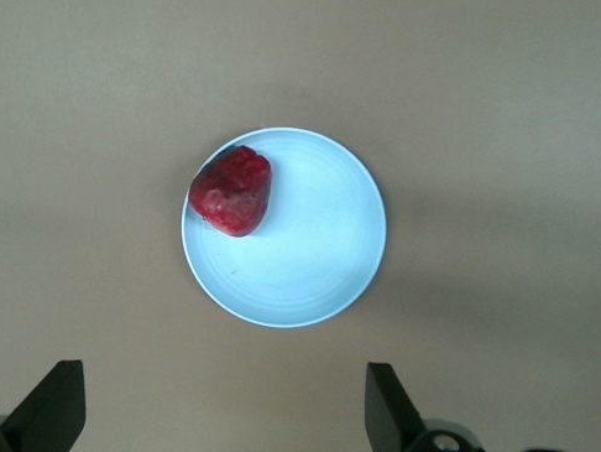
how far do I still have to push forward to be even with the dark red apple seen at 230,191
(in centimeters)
25.3 centimeters
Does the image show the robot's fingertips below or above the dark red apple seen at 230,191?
below
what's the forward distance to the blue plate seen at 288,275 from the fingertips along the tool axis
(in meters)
0.330 meters
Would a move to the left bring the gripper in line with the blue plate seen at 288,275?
no
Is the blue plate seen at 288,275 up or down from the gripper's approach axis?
down
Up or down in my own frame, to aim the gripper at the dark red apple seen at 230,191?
up
